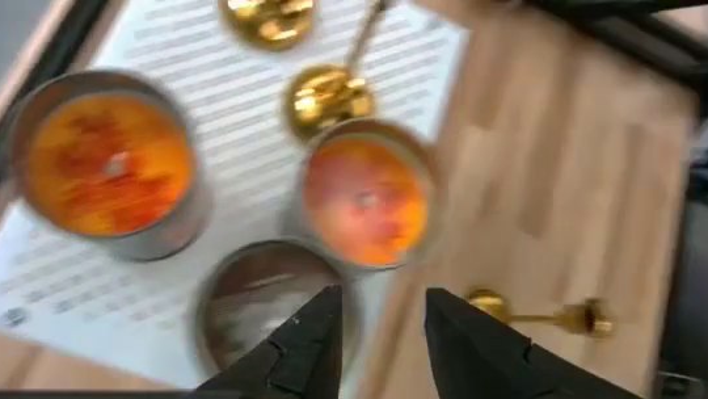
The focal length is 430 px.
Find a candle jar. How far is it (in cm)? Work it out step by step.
Location: (100, 146)
Endpoints: (78, 235), (148, 83)
Size in pixels = √((148 − 78)² + (235 − 83)²) = 167 px
True size ≈ 7.4 cm
Depth = focal length × true size / size in pixels = 430 × 7.4 / 167 = 19.1 cm
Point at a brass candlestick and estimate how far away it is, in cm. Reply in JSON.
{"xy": [581, 319], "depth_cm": 32.2}
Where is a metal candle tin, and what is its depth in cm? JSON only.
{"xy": [121, 243], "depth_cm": 19.3}
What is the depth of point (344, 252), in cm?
20.3
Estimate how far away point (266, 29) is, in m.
0.288
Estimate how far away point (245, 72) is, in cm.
28.6
